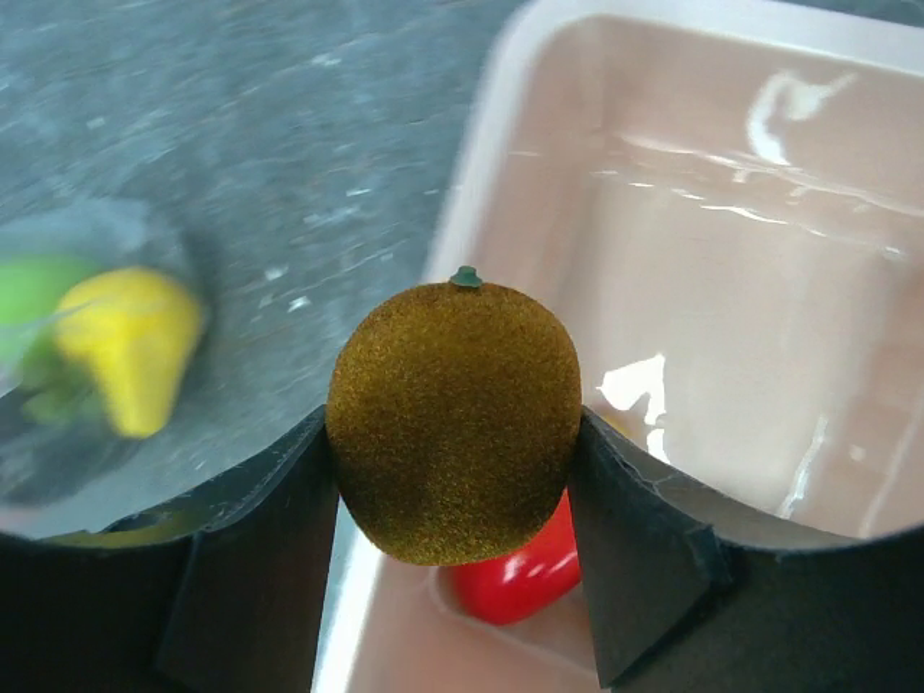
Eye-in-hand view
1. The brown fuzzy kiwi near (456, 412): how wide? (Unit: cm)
It's about 5.5 cm across.
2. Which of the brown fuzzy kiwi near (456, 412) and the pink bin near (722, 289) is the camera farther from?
The pink bin is the farther one.
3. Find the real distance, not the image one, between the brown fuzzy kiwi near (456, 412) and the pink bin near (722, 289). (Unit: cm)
Roughly 22.7 cm in a straight line.
